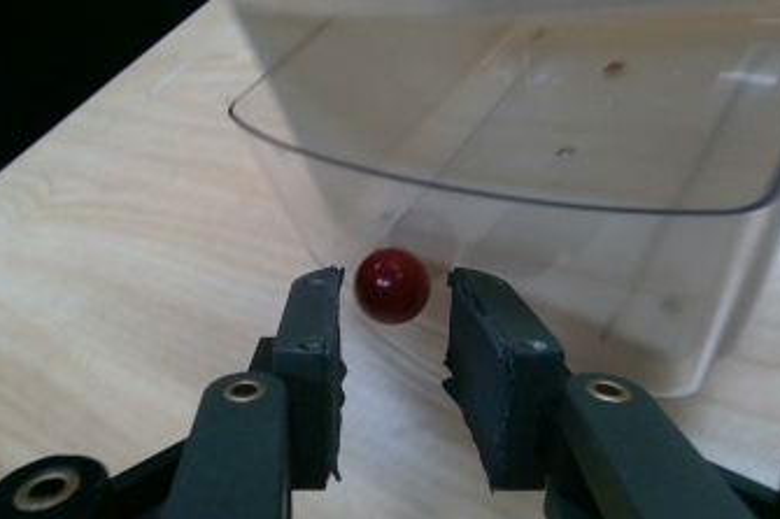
Question: How wide does the small red ball @ (392, 275) measure (inches)? Answer in JSON.
Answer: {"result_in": 0.7}

